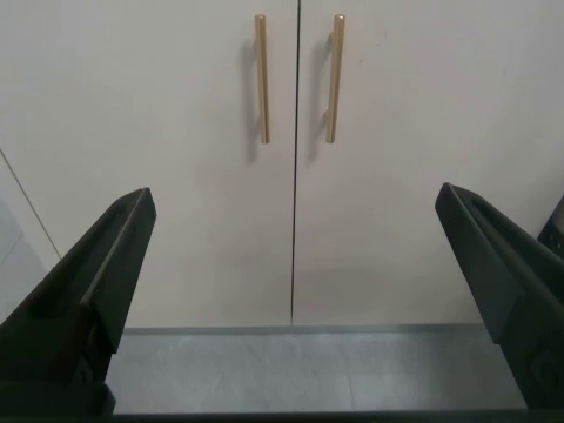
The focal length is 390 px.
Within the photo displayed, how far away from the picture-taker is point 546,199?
0.575 metres

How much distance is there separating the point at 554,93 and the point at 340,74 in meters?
0.268

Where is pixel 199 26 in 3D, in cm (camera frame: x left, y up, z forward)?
(8.8, 19.6, 40.6)

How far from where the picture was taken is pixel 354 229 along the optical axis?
0.614m

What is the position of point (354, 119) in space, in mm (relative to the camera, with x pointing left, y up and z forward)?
(-90, 115, 484)

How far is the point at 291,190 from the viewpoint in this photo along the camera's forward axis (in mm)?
560

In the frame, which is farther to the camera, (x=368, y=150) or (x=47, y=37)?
(x=368, y=150)

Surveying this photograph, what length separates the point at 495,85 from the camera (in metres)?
0.457

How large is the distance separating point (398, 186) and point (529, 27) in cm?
23.4

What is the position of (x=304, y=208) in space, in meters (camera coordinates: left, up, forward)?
(-0.034, 0.004, 0.583)

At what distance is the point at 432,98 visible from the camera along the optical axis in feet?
1.531

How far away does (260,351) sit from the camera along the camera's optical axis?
2.855 ft

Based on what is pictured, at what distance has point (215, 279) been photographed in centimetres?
69.0

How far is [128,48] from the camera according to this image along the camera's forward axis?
0.419 metres

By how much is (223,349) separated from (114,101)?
24.14 inches

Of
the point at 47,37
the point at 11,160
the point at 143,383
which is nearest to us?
the point at 47,37

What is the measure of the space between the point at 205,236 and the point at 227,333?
0.372 meters

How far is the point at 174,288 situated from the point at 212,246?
0.459 ft

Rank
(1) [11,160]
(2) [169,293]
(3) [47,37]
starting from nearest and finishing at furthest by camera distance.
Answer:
(3) [47,37] → (1) [11,160] → (2) [169,293]

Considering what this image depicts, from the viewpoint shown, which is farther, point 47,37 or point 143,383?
point 143,383

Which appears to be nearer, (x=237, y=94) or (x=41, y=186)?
(x=237, y=94)

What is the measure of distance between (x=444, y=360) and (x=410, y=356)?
0.247 feet

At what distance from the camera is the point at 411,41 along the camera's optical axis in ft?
1.383
